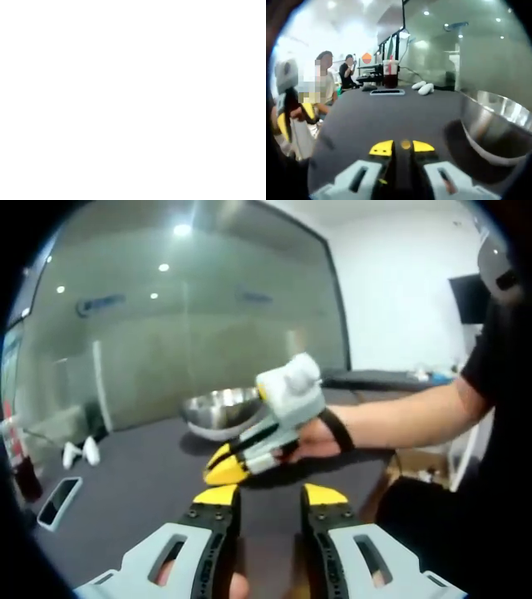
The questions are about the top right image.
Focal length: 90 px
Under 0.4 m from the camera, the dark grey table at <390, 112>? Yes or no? yes
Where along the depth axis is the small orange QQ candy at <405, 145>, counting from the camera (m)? 0.125 m
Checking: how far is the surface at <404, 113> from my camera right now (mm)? 237 mm
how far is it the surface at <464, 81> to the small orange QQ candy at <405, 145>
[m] 0.584 m
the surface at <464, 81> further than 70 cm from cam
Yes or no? no
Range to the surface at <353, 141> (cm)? 12.7 cm
